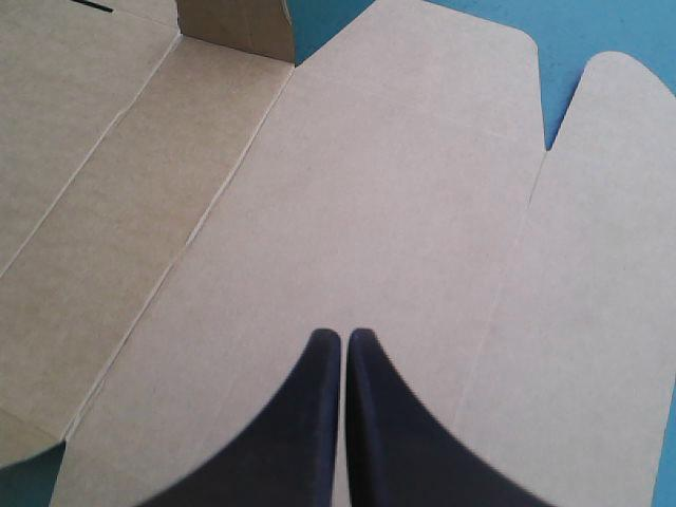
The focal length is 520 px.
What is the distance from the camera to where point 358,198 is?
0.335m

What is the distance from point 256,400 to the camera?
0.285 m

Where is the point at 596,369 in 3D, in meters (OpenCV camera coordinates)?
(0.142, 0.077, 0.288)

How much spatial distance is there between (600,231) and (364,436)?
0.291 metres

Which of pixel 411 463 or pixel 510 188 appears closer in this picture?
pixel 411 463

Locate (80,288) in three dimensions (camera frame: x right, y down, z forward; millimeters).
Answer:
(-153, 36, 314)

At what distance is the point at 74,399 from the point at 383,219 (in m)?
0.204

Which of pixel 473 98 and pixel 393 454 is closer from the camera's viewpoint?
pixel 393 454

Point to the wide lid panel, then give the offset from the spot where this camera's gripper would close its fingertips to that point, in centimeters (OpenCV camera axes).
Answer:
[391,211], offset (3.4, -4.3, 20.8)

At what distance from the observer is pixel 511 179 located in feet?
1.109

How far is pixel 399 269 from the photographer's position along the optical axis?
314mm

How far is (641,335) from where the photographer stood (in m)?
0.294

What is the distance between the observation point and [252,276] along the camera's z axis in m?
0.315

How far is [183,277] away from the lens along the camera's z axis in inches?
12.42

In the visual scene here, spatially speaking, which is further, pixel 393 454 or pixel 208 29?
pixel 208 29

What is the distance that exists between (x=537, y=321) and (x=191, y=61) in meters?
0.294

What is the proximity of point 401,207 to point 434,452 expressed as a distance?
10.41 inches

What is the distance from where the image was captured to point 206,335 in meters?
0.301
